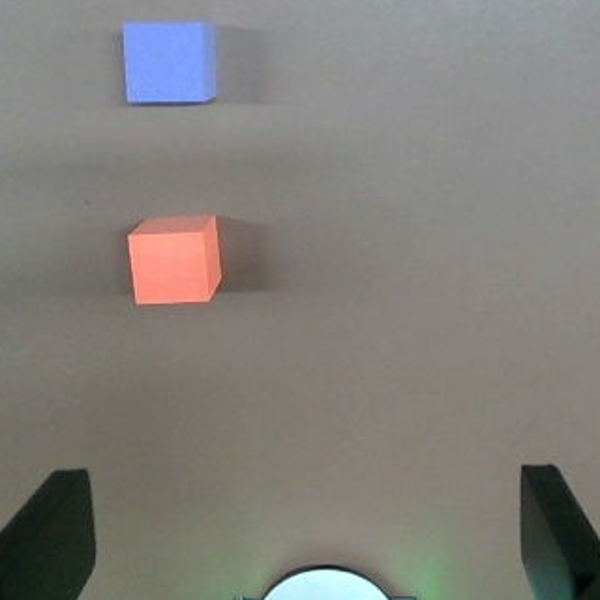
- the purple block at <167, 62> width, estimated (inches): 3
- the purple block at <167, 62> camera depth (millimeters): 560
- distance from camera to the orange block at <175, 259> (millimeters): 595
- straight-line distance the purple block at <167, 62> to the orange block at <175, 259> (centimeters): 16
